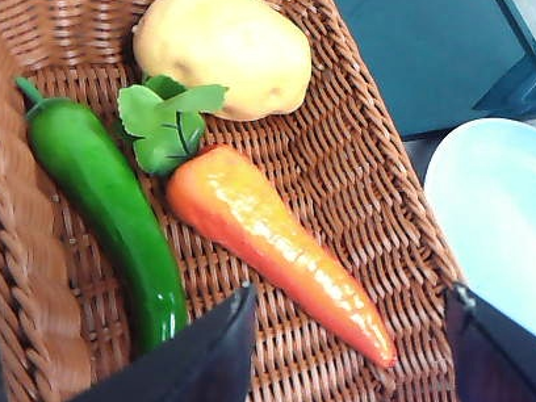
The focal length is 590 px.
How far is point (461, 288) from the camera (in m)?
0.114
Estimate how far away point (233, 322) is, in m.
0.100
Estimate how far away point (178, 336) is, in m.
0.093
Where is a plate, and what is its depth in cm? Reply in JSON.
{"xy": [516, 199], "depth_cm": 43.7}
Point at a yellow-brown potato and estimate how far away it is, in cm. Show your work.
Pixel: (201, 34)
Opposite edges: (151, 5), (303, 95)
Size in pixels = √((303 − 151)² + (95 − 5)²) = 177 px
Real size ≈ 8.7 cm
Depth = focal length × real size / size in pixels = 590 × 8.7 / 177 = 29.0 cm
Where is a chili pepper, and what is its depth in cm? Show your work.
Pixel: (72, 143)
Opposite edges: (81, 214), (138, 184)
Size in pixels = √((138 − 81)² + (214 − 184)²) = 64 px
Real size ≈ 2.7 cm
Depth = focal length × real size / size in pixels = 590 × 2.7 / 64 = 24.9 cm
